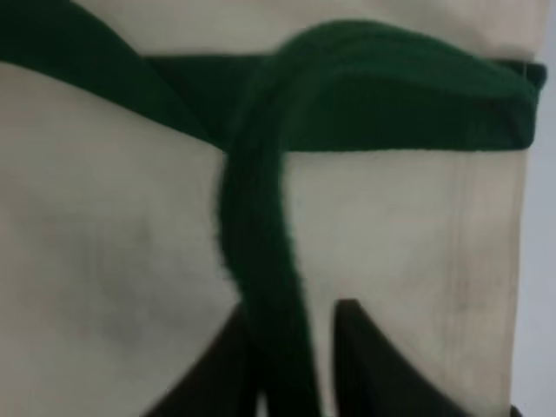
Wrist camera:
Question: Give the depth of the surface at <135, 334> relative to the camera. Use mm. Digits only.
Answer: 251

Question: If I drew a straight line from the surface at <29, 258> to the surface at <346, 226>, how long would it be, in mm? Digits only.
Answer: 149

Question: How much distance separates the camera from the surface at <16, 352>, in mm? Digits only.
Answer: 241

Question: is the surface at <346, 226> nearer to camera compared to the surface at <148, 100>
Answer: No

